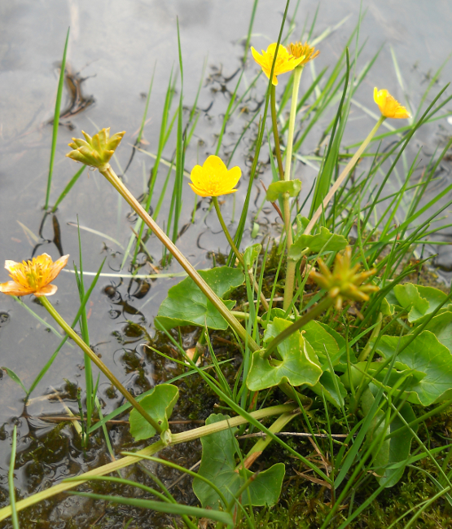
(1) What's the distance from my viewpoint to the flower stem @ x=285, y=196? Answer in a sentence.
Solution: Judging by eye, the flower stem @ x=285, y=196 is 28.4 cm from the camera.
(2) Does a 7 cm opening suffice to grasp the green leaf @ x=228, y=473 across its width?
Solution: yes
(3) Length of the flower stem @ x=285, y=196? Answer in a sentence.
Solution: The overall length of the flower stem @ x=285, y=196 works out to 14.1 cm.
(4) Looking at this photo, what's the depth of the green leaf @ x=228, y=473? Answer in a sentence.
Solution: The camera depth at the green leaf @ x=228, y=473 is 25.6 cm.
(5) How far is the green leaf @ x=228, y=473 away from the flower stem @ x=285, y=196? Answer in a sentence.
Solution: Measured in 3D, the distance from the green leaf @ x=228, y=473 to the flower stem @ x=285, y=196 is 15.0 cm.
